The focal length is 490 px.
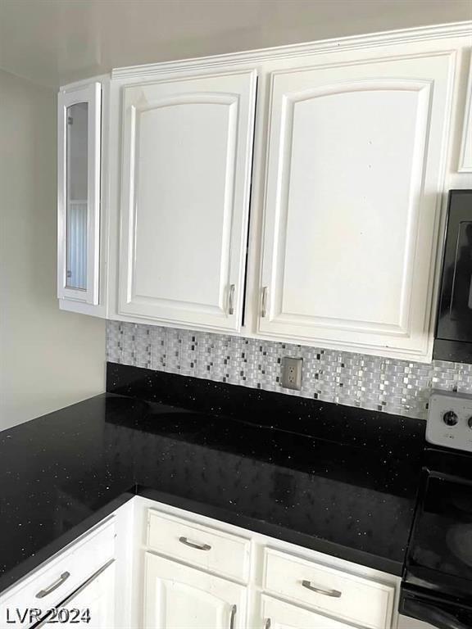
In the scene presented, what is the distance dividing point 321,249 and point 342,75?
0.49 m

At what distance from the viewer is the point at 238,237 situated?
153 centimetres

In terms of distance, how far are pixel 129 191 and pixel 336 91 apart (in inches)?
29.6

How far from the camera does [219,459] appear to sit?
1604mm

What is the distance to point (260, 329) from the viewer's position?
155 centimetres

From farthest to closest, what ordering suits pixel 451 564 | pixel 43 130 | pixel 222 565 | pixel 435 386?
pixel 43 130
pixel 435 386
pixel 222 565
pixel 451 564

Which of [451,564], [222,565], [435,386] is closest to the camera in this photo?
[451,564]

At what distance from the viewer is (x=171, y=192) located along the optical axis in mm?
1612

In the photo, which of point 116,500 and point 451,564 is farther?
point 116,500

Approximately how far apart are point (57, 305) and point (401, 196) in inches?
62.6

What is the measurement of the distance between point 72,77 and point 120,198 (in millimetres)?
608

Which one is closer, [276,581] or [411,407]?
[276,581]

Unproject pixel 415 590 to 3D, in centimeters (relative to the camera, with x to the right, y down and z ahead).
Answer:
(40, 61, 108)

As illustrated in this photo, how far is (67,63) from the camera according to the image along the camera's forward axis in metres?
1.75

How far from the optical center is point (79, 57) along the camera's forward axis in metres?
1.67

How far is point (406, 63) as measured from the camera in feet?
4.27

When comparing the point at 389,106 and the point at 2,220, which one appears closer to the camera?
the point at 389,106

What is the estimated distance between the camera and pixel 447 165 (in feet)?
4.24

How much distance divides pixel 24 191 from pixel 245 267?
1250 millimetres

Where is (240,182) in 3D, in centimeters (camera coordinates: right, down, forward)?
(1, -41, 151)

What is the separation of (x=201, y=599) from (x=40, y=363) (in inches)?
54.2

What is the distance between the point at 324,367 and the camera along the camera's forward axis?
1.76 metres

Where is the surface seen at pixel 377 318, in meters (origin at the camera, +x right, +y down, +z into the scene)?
(0.40, 0.01, 1.39)
